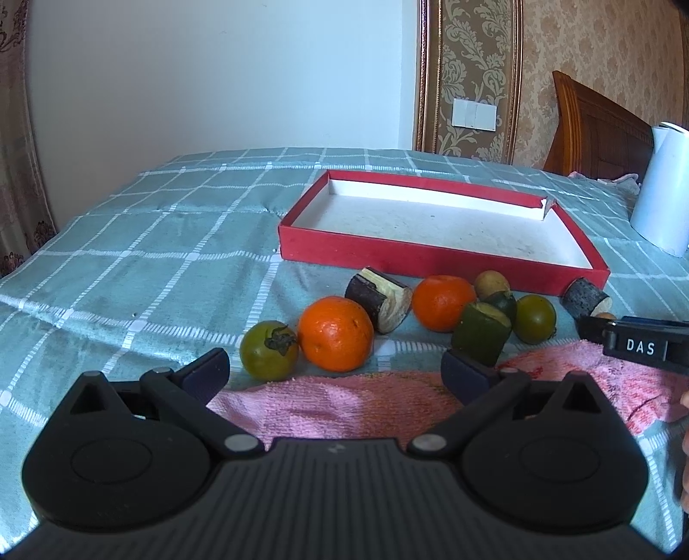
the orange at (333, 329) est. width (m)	0.04
